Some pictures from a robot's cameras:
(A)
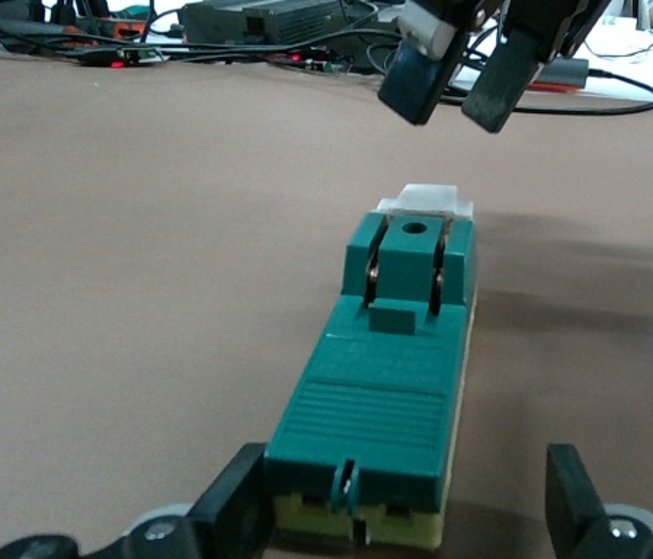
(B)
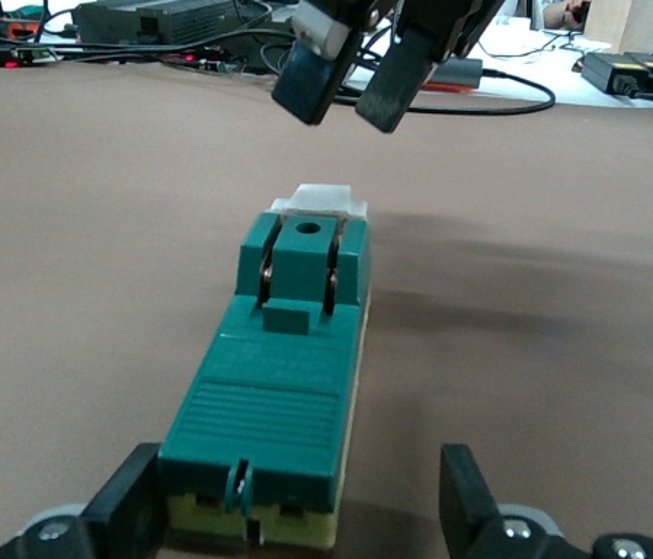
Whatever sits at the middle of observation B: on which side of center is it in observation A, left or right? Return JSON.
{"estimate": "right"}
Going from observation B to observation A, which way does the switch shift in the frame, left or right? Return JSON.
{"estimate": "right"}
